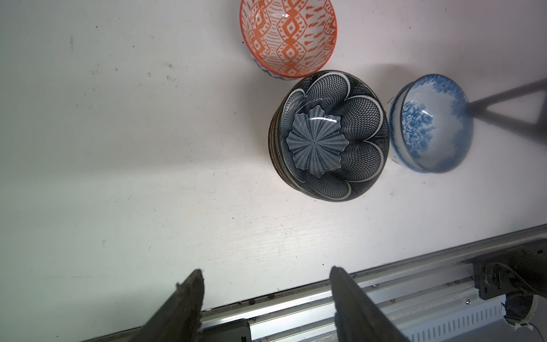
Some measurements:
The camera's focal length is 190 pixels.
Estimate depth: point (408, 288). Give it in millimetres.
Its depth is about 321 mm.
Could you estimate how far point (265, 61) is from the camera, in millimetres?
Its depth is about 256 mm.
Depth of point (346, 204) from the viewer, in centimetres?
30 cm from the camera.
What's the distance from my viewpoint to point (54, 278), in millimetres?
I'd say 222 mm.
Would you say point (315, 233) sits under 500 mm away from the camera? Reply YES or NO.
YES
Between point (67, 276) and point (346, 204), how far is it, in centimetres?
Best guess: 37 cm.
